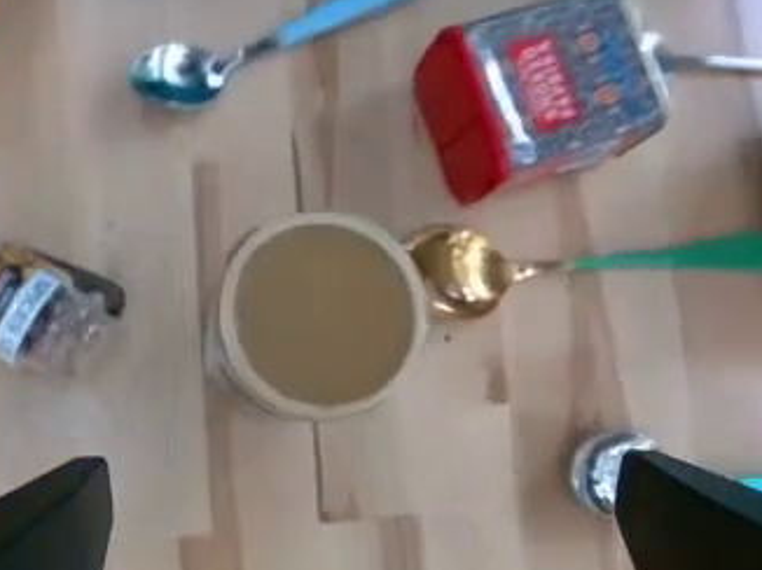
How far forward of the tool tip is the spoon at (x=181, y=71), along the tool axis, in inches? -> In the gripper's forward direction, the gap from the tips to the spoon at (x=181, y=71) measures 9.2 inches.
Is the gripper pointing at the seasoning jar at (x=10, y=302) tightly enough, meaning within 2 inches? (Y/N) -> N
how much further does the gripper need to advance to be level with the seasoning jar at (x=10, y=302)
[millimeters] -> The seasoning jar at (x=10, y=302) lies ahead of the gripper tips, along the gripper axis, by 160 millimeters.
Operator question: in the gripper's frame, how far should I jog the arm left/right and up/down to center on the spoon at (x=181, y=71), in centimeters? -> To center the spoon at (x=181, y=71) on the tool axis, the gripper moves 6.4 centimeters left and 6.0 centimeters up.
